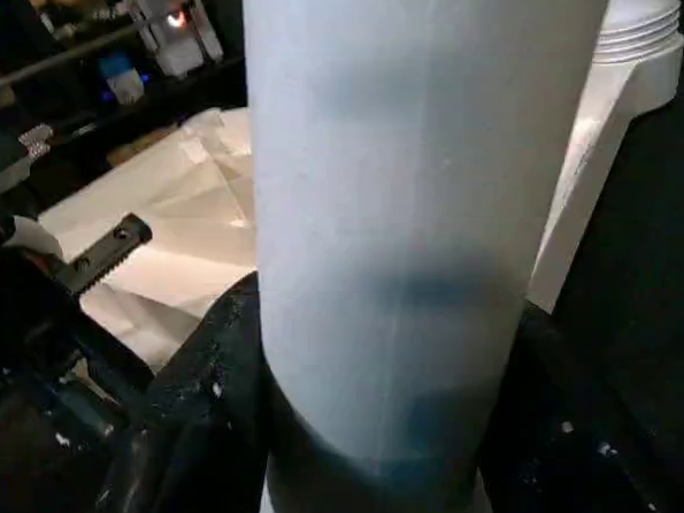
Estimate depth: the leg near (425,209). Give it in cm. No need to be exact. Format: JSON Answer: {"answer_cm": 5}
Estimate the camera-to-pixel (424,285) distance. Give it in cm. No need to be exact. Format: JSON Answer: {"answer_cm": 6}
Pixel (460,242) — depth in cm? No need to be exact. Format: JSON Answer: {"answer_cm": 6}
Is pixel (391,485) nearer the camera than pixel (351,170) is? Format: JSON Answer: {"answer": false}
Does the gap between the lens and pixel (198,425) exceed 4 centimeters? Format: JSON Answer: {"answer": true}
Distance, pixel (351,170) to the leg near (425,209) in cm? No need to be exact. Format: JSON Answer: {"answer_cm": 1}
